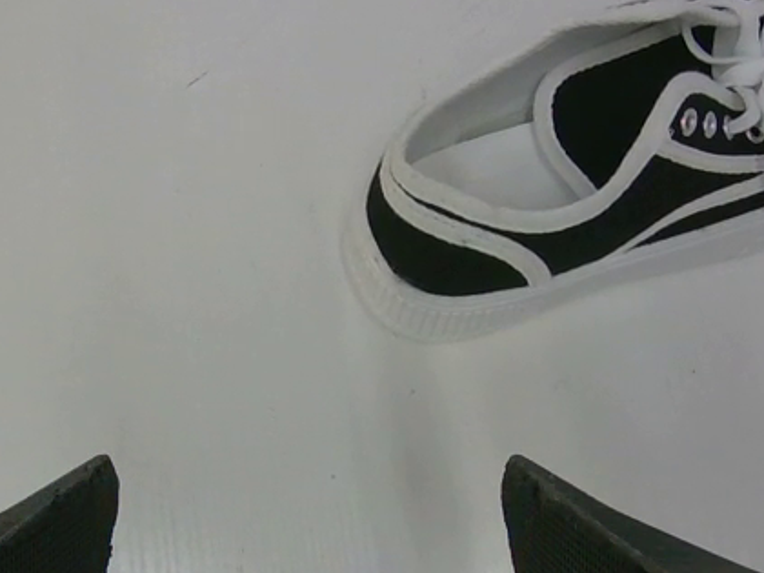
| fingertip distance (the sneaker) | 6.7 inches |
